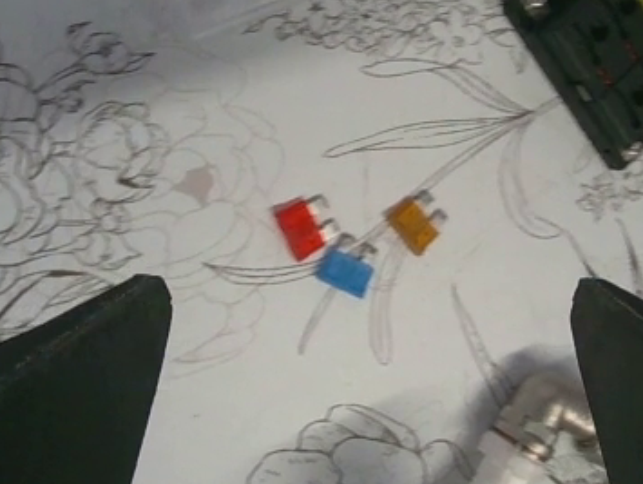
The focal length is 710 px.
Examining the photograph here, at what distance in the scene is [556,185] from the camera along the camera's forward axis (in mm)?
277

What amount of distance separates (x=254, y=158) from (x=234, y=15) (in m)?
0.05

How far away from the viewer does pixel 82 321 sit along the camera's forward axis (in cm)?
11.8

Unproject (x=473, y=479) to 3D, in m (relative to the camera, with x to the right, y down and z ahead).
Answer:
(0.060, 0.093, 0.280)

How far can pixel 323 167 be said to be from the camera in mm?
250

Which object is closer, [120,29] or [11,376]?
[11,376]

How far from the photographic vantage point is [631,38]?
0.821 ft

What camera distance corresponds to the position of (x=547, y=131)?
271 millimetres

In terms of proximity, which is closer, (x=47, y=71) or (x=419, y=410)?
(x=47, y=71)

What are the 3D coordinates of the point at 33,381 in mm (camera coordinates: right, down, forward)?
(-38, 18, 97)

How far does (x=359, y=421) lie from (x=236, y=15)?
155mm

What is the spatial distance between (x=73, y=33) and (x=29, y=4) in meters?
0.01

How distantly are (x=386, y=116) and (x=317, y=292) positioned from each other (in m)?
0.07

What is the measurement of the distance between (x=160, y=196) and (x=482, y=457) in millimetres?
159

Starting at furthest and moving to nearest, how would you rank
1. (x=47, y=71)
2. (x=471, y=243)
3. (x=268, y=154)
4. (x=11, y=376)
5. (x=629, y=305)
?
(x=471, y=243)
(x=268, y=154)
(x=47, y=71)
(x=629, y=305)
(x=11, y=376)

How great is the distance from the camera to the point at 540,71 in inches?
10.44

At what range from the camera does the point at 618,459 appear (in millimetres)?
120

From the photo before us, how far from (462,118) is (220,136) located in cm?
9.0

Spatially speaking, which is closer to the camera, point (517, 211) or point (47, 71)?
point (47, 71)

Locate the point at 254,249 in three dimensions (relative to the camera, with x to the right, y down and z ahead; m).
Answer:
(-0.023, 0.002, 0.250)

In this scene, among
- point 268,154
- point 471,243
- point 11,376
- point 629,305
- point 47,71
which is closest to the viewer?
point 11,376

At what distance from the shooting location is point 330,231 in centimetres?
25.4

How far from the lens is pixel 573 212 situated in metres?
0.28
